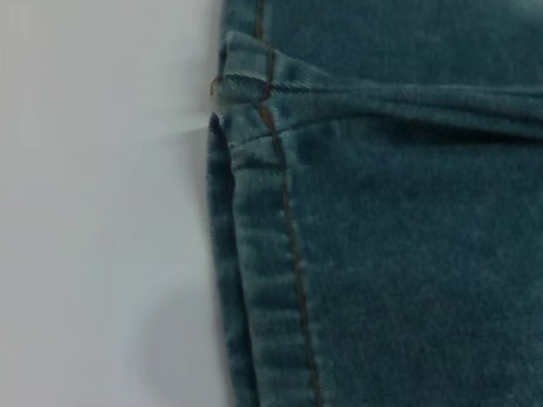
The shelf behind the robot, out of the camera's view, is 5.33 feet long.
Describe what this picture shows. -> A close-up of the hemmed edge of a blue denim garment with brown stitching and a puckered seam, lying on a plain white surface.
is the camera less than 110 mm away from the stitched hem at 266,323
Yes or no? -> No
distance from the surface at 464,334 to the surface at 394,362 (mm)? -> 18
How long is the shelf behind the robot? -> The shelf behind the robot is 5.33 feet long.
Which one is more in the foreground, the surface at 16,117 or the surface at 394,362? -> surface at 394,362
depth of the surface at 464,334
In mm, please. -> 189
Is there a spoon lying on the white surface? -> No, there isn't.
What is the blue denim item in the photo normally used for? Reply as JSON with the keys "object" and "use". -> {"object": "denim garment", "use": "worn as clothing"}
